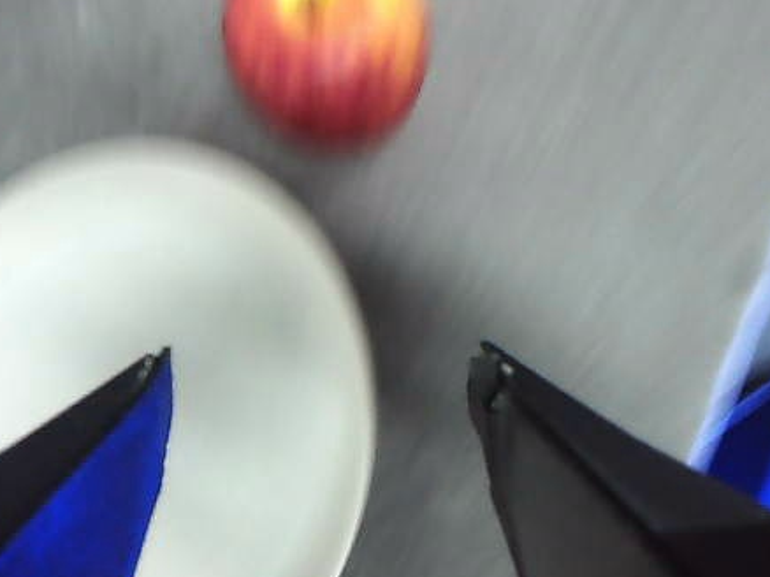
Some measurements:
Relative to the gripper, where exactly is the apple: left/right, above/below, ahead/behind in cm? Right by 0.0 centimetres, up by 3.7 centimetres and forward by 15.2 centimetres
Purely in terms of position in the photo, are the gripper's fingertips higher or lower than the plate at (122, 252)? Lower
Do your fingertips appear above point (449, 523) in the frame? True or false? True
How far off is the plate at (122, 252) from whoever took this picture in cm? 31.9 centimetres
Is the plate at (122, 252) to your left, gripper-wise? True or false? True
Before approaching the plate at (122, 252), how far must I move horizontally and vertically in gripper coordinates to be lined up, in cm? Left by 8.1 centimetres and down by 5.6 centimetres
